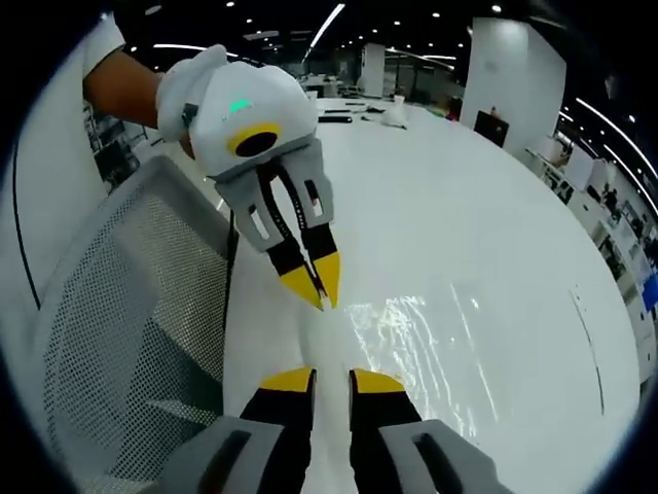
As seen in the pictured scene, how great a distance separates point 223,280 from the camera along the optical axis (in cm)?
25.1

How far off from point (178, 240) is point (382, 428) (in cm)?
26.8

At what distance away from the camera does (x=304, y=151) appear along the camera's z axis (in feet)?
0.456

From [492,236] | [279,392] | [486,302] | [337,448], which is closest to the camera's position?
[279,392]

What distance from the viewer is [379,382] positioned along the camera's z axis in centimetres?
8.6

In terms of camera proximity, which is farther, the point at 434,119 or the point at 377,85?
the point at 377,85

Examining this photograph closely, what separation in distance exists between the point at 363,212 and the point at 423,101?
4872mm

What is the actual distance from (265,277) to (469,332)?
0.799 ft

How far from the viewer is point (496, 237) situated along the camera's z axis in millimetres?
304

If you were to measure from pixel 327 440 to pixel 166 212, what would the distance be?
29.6 centimetres

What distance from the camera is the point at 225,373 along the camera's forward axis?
17.0 centimetres

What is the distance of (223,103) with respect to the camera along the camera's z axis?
0.222ft

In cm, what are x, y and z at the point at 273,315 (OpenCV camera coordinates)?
(-5.7, 5.5, 21.3)

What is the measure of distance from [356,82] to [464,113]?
3.178 meters

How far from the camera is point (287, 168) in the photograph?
0.142m

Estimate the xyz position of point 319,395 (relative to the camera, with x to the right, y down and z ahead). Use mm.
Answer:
(-9, 117, 164)

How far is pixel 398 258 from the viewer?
0.266 meters

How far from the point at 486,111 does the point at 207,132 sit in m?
2.656

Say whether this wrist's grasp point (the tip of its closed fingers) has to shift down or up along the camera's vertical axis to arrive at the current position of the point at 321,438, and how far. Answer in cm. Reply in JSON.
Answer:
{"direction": "down", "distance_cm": 9.3}

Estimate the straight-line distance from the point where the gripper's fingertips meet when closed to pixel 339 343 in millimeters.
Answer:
73

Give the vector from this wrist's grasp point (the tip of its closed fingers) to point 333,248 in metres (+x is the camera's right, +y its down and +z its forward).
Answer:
(-0.008, -0.065, 0.039)

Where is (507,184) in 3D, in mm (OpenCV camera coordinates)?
(546, -236, 468)

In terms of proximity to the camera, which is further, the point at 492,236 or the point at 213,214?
the point at 492,236

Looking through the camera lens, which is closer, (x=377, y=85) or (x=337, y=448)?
(x=337, y=448)

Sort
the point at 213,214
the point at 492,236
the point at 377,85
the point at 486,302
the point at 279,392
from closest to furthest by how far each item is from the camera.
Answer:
the point at 279,392 < the point at 486,302 < the point at 213,214 < the point at 492,236 < the point at 377,85

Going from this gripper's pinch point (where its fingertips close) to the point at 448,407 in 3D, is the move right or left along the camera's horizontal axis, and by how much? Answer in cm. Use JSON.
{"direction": "right", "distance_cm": 10.3}

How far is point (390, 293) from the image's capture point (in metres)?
0.233
